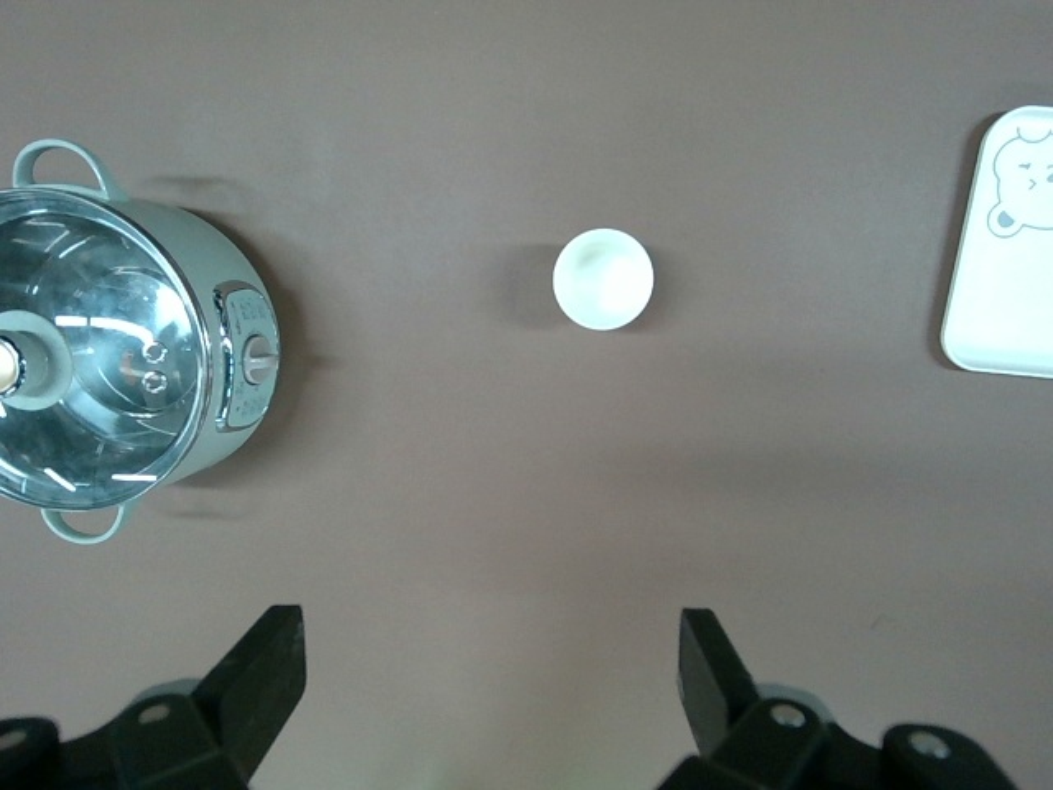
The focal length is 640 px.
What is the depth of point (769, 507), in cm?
60.5
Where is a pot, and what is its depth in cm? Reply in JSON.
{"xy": [132, 344], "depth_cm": 54.9}
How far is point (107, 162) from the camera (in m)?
0.58
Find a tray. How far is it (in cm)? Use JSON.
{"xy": [1004, 247], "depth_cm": 54.8}
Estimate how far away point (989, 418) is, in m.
0.58
